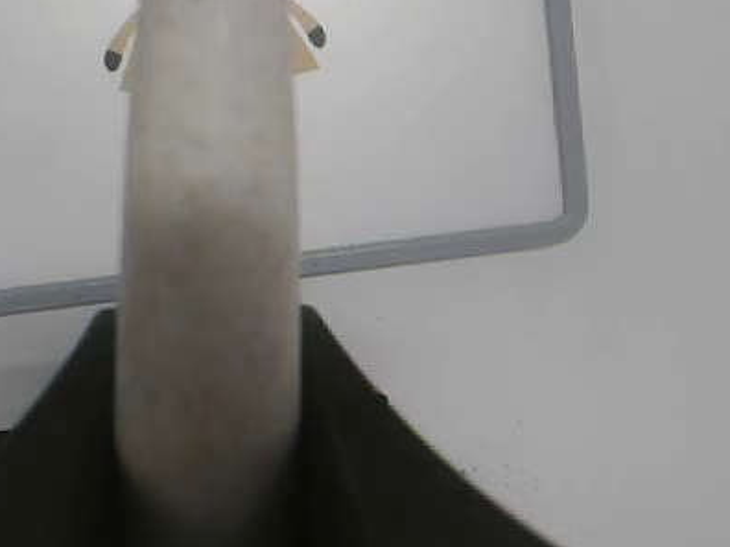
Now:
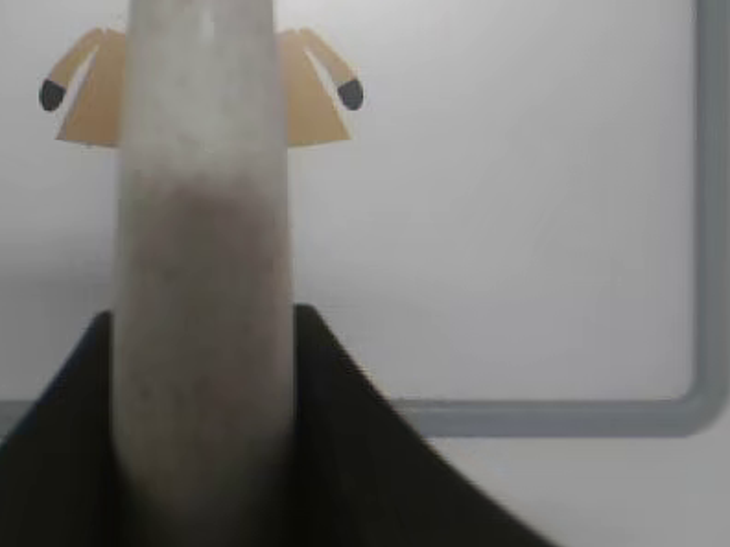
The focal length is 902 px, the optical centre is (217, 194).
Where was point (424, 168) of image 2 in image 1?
[372, 81]
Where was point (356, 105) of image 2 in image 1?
[321, 45]
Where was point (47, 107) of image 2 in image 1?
[110, 69]
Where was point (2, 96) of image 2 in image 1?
[76, 64]
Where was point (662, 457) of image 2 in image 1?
[552, 259]
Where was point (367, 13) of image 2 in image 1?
out of view
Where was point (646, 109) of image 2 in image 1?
[515, 24]
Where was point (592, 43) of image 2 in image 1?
out of view
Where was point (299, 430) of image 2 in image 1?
on the gripper
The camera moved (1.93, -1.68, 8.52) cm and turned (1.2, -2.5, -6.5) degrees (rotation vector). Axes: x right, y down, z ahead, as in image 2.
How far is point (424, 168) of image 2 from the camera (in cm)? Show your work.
Same point in image 1: (372, 81)
Lens distortion: small
Without the rotation = (372, 81) rotated by (-1.2, 2.5, 6.5) degrees = (423, 120)
Disparity in y = 120 - 168 = -48 px
Pixels from centre = 120 - 194 = -74 px
Depth = (focal length * move down - pixels from centre * move ahead) / disparity = (902 * (-1.68) - (-74) * 8.52) / (-48) = (-1515.36 - (-630.48)) / (-48) = -884.88 / (-48) = 18.4 cm
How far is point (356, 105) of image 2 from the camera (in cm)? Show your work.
Same point in image 1: (321, 45)
Lens distortion: small
Without the rotation = (321, 45) rotated by (-1.2, 2.5, 6.5) degrees = (376, 78)
Disparity in y = 78 - 105 = -27 px
Pixels from centre = 78 - 194 = -116 px
Depth = (focal length * move down - pixels from centre * move ahead) / disparity = (902 * (-1.68) - (-116) * 8.52) / (-27) = (-1515.36 - (-988.32)) / (-27) = -527.04 / (-27) = 19.5 cm
